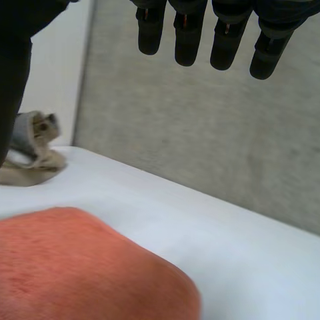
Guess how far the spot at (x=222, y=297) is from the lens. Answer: Approximately 28.7 cm.
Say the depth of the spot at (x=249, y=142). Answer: About 61.7 cm.
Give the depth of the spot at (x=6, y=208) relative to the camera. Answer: Close to 36.0 cm.
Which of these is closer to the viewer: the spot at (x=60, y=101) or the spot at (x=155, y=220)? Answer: The spot at (x=155, y=220) is nearer the lens.
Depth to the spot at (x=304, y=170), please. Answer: About 56.5 cm.
